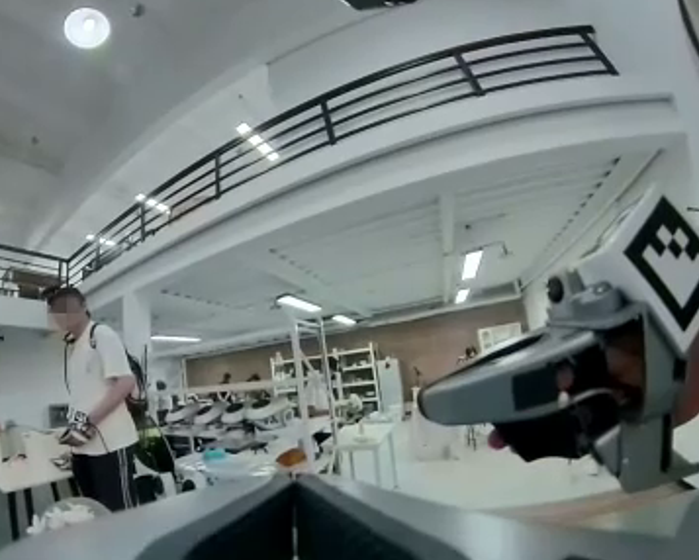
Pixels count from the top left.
(1) Does point column 175, row 267 lie beyond 1.1m of the camera?
Solution: Yes.
(2) Find the distance between point column 437, row 100 and point column 161, row 114. Tell me briefly.
Solution: ~3.54m
(3) How far away does point column 188, row 243 sit from the point where this was shot? Tell me briefly.
Solution: Depth: 2.61m.
(4) Please estimate how far point column 188, row 243 lies from point column 527, row 198. Tell me briefly.
Solution: Straight line: 3.58m.
(5) Is point column 165, row 96 more in the foreground than point column 437, row 100?
Solution: No.
(6) Quick one: depth of point column 161, row 114? Tell me briefly.
Solution: 3.43m, roughly.
(7) Would you say point column 527, row 198 or point column 159, row 251 is farther from the camera? Tell me briefly.
Solution: It would be point column 527, row 198.
